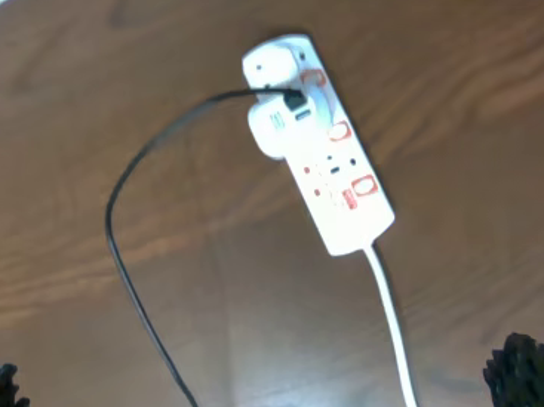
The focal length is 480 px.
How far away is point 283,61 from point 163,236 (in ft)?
0.673

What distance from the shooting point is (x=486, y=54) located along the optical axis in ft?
1.446

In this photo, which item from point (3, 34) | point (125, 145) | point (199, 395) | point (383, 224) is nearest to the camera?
point (383, 224)

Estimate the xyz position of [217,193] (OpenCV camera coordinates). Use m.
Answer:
(-0.055, -0.010, 0.474)

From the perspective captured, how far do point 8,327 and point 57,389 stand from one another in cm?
8.9

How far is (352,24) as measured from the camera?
0.464 m

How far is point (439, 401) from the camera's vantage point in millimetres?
425

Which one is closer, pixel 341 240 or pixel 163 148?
pixel 341 240

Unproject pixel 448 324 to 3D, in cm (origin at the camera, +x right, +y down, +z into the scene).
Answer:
(15.3, 10.6, 42.9)

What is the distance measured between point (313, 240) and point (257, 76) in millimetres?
161

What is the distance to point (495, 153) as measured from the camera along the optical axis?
1.420 ft

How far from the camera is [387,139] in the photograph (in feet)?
1.476

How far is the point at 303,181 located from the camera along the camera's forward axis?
0.436 metres

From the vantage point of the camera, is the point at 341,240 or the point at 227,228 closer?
the point at 341,240

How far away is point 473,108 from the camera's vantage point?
43.9 cm

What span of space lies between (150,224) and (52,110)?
173mm

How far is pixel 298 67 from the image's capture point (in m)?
0.440

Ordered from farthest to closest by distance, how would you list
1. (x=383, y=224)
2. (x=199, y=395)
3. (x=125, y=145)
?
1. (x=125, y=145)
2. (x=199, y=395)
3. (x=383, y=224)

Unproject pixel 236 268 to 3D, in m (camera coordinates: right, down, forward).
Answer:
(-0.035, 0.063, 0.465)

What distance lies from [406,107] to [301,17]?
135 mm

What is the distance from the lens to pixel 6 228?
51.3 centimetres

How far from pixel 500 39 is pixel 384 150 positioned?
13.7 cm
